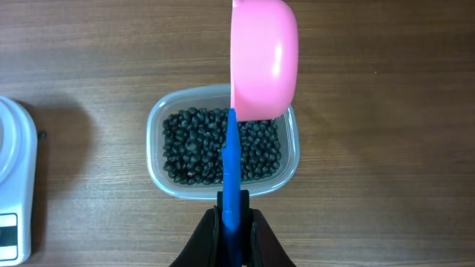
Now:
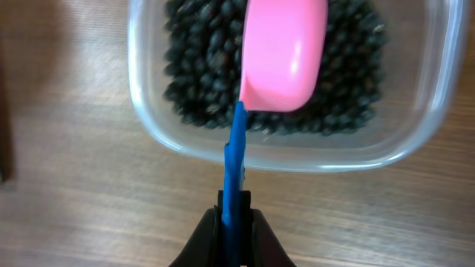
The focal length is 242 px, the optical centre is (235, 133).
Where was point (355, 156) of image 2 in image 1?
[268, 185]
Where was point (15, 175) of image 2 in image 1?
[43, 247]
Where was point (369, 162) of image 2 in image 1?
[274, 187]
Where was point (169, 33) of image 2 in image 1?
[164, 135]
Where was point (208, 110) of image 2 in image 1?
[189, 173]
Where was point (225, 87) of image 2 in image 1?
[197, 160]
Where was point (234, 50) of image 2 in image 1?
[200, 140]
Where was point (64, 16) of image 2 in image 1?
[95, 131]
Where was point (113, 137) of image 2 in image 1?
[124, 205]
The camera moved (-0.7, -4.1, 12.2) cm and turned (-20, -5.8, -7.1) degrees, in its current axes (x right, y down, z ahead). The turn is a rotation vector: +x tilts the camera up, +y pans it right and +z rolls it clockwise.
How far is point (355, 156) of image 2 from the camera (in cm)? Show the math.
Same point in image 1: (268, 185)
Lens distortion: small
With the camera's turn undone = (268, 185) rotated by (20, 5.8, 7.1) degrees = (291, 105)
Disparity in x = 291 - 355 = -64 px
Pixels from centre = 291 - 235 = 56 px
Depth = (focal length * move right - pixels from centre * move ahead) / disparity = (242 * (-0.7) - 56 * 12.2) / (-64) = (-169.4 - 683.2) / (-64) = -852.6 / (-64) = 13.3 cm
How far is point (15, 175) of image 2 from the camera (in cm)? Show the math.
Same point in image 1: (43, 247)
Lens distortion: small
With the camera's turn undone = (43, 247) rotated by (20, 5.8, 7.1) degrees = (86, 132)
Disparity in x = 86 - 15 = 71 px
Pixels from centre = 86 - 235 = -149 px
Depth = (focal length * move right - pixels from centre * move ahead) / disparity = (242 * (-0.7) - (-149) * 12.2) / 71 = (-169.4 - (-1817.8)) / 71 = 1648.4 / 71 = 23.2 cm
